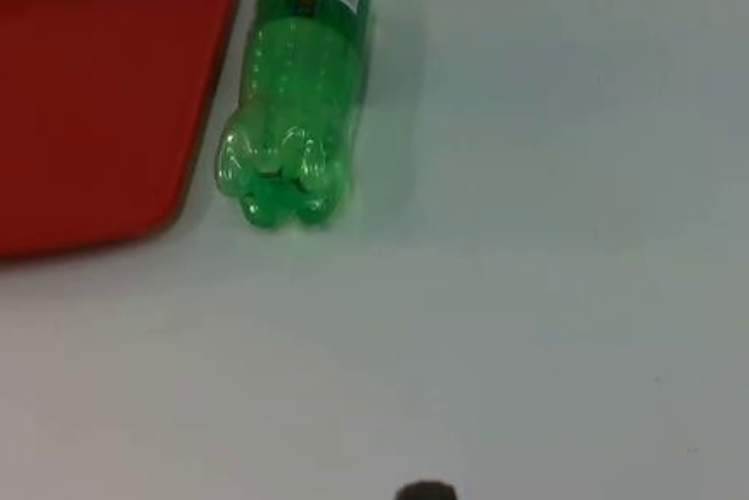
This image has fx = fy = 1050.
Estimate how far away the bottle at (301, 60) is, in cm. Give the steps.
Physical size ≈ 5.9 cm
Endpoints: (246, 53), (364, 69)
Apparent size = sqrt((364 - 246)^2 + (69 - 53)^2) = 119 px
Depth = focal length * physical size / apparent size = 1050 * 5.9 / 119 = 52.1 cm
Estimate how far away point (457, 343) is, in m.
0.467
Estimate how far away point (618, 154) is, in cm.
54.1
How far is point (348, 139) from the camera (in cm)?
52.9
